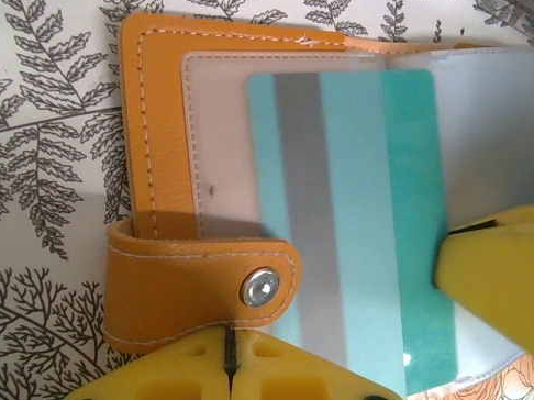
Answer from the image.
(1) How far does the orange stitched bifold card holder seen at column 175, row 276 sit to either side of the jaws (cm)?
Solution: Left by 1.0 cm.
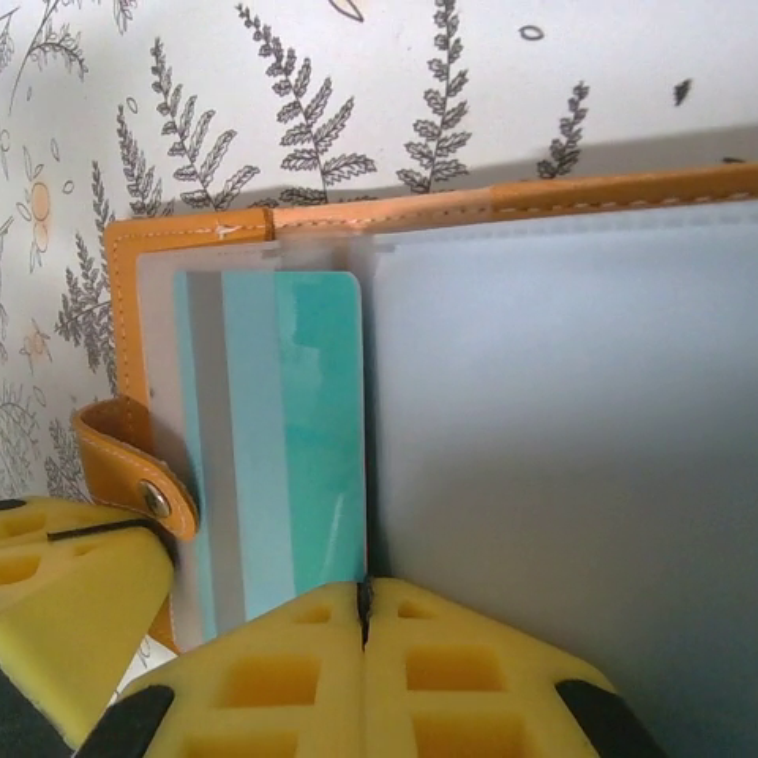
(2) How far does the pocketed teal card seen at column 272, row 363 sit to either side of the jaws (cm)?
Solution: Left by 1.4 cm.
